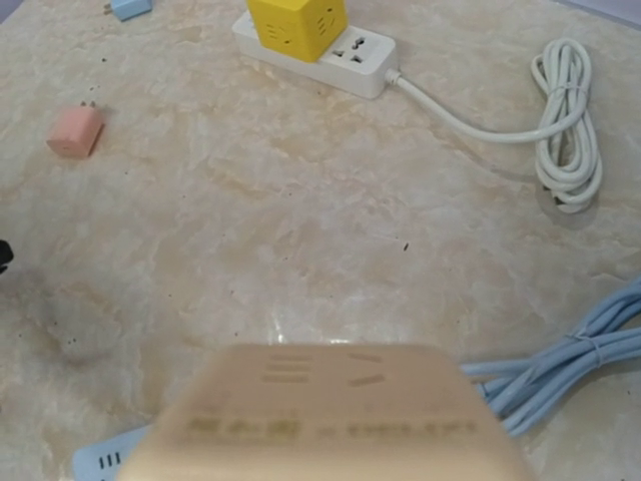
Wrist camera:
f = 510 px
Of the spot at (326, 308) and the spot at (619, 53), the one sitting further away is the spot at (619, 53).
The depth at the spot at (316, 196) is 39.8 centimeters.
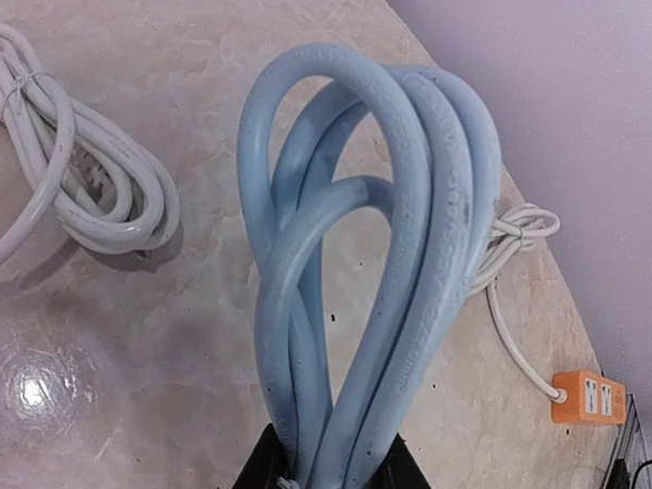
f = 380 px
Of the spot at (522, 260) and the spot at (16, 352), the one sitting further away is the spot at (522, 260).
The depth at the spot at (606, 324) is 42.0 centimeters.
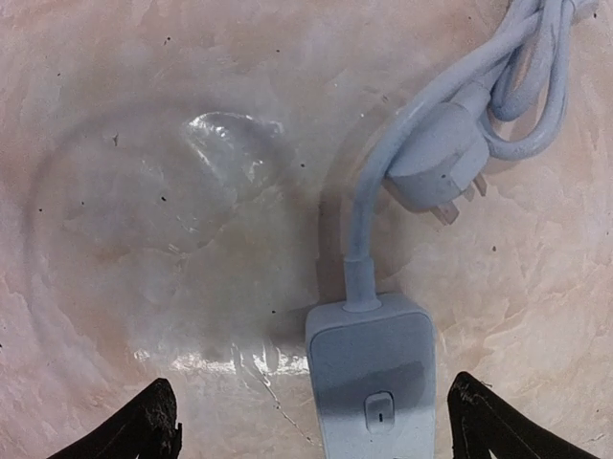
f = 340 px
Of the spot at (208, 113) and the spot at (466, 391), the one sitting further away is the spot at (208, 113).
The depth at the spot at (517, 137) is 12.8 centimeters.
